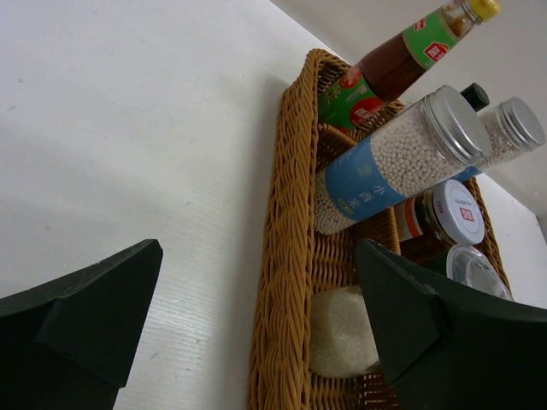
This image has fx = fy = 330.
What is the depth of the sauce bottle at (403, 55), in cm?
29.6
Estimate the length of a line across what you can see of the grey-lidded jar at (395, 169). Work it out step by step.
True span ≈ 5.5 cm
Endpoints: (374, 132), (410, 196)
Apparent span = √((410 − 374)² + (196 − 132)²) = 73 px
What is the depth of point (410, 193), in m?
0.250
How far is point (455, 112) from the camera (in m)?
0.210
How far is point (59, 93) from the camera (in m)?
0.238
